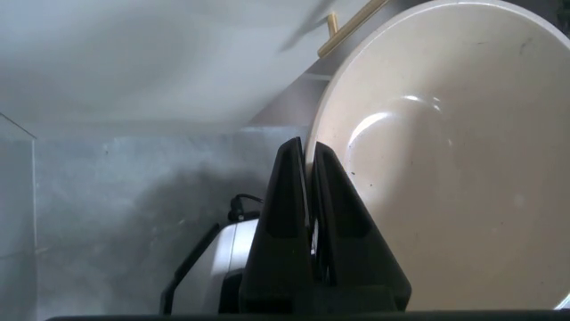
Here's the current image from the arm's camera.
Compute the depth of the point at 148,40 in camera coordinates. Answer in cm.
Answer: ~21.2 centimeters
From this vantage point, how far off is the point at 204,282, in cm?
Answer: ~51.6 centimeters
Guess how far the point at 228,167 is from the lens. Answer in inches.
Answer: ~29.7 inches
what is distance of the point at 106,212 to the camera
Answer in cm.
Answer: ~63.4 centimeters
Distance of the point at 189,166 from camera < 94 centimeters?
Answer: Yes
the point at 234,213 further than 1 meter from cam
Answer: No
